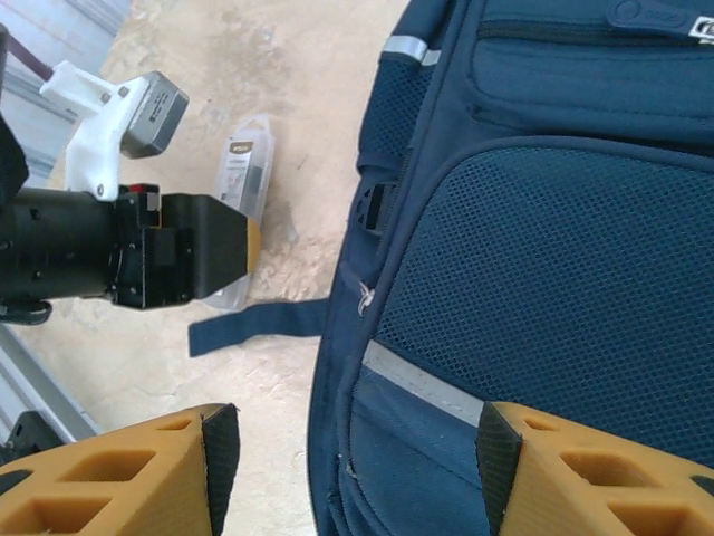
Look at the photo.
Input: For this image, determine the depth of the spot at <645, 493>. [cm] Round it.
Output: Depth: 6 cm.
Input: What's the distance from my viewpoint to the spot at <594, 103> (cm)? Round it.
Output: Maybe 17 cm.
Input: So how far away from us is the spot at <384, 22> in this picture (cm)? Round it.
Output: 31 cm from the camera.
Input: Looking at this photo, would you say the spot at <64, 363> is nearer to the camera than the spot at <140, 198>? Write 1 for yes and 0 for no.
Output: 0
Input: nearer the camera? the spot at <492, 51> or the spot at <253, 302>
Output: The spot at <492, 51>, I think.
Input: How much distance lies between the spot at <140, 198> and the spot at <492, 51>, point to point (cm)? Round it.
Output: Straight line: 18 cm.
